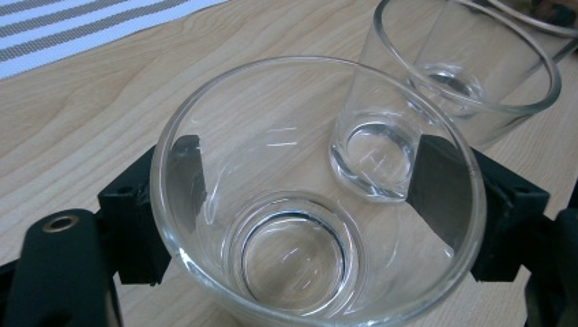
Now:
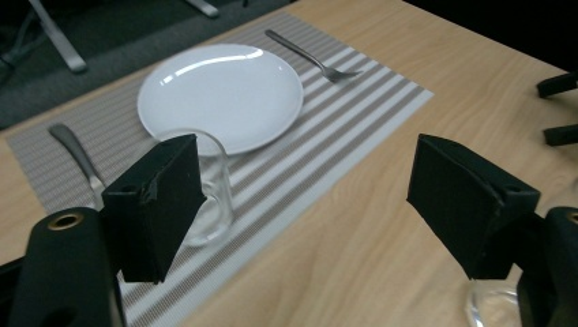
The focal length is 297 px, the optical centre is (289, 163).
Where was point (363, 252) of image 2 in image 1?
[205, 79]
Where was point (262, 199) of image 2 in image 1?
[78, 14]
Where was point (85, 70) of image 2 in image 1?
out of view
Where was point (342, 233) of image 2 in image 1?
[183, 59]
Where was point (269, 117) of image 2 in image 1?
out of view
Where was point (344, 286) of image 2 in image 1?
[163, 110]
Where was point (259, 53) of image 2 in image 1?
out of view
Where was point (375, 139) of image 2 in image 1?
out of view
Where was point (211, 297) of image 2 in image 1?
out of view
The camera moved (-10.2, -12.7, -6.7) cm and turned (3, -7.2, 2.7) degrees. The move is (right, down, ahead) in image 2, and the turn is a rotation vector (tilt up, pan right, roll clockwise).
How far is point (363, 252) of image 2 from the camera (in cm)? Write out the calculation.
Match in image 1: (205, 79)
Lens distortion: small
Corrected for the turn = (205, 79) rotated by (-3, 7.2, -2.7) degrees = (242, 101)
Shift in y = 101 - 252 = -151 px
Pixels from centre = 101 - 163 = -62 px
Depth = (focal length * move down - pixels from centre * move ahead) / shift = (297 * (-12.7) - (-62) * (-6.7)) / (-151) = (-3771.9 - 415.4) / (-151) = -4187.3 / (-151) = 27.7 cm
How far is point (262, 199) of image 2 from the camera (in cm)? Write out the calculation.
Match in image 1: (78, 14)
Lens distortion: small
Corrected for the turn = (78, 14) rotated by (-3, 7.2, -2.7) degrees = (128, 51)
Shift in y = 51 - 199 = -148 px
Pixels from centre = 51 - 163 = -112 px
Depth = (focal length * move down - pixels from centre * move ahead) / shift = (297 * (-12.7) - (-112) * (-6.7)) / (-148) = (-3771.9 - 750.4) / (-148) = -4522.3 / (-148) = 30.6 cm
